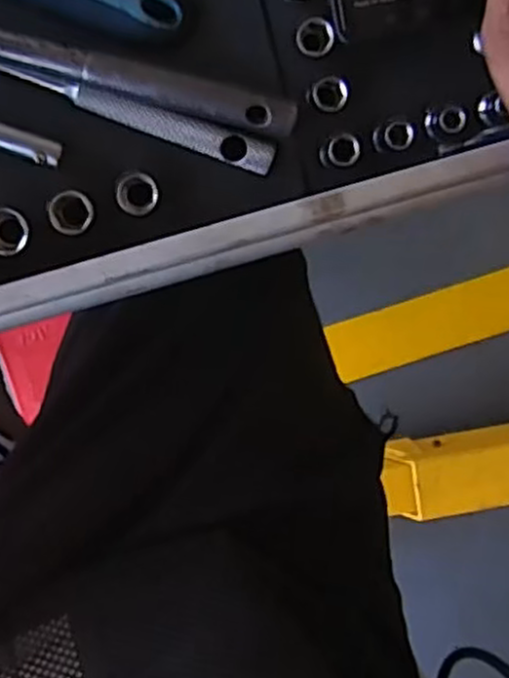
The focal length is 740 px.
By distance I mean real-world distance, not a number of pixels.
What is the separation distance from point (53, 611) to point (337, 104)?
0.958 ft

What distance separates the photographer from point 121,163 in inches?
13.40

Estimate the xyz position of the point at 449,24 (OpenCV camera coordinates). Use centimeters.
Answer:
(8.8, -14.4, 34.8)

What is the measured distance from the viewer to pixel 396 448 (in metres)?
1.235

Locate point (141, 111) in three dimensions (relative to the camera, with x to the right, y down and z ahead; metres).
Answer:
(-0.053, -0.105, 0.337)

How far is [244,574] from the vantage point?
39.1 cm

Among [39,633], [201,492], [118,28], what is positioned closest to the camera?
[118,28]

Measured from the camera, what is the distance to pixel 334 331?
51.21 inches

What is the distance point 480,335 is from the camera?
1.206 metres

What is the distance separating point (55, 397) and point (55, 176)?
0.159 metres

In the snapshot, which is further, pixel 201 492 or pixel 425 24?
pixel 201 492

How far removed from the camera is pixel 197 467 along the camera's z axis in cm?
42.1

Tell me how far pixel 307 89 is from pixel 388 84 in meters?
0.038

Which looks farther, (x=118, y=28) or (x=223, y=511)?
(x=223, y=511)

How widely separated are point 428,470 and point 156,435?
0.858m

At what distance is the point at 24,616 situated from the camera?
0.381 meters

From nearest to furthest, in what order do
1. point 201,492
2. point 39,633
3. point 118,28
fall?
point 118,28
point 39,633
point 201,492

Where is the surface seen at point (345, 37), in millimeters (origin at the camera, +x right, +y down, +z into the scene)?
(40, -137, 339)

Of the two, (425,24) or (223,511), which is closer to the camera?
(425,24)

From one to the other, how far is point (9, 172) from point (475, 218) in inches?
42.69

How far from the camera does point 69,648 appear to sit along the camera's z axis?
37.2 centimetres

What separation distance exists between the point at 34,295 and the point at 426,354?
3.294 feet

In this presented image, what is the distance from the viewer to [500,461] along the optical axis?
1.167 metres
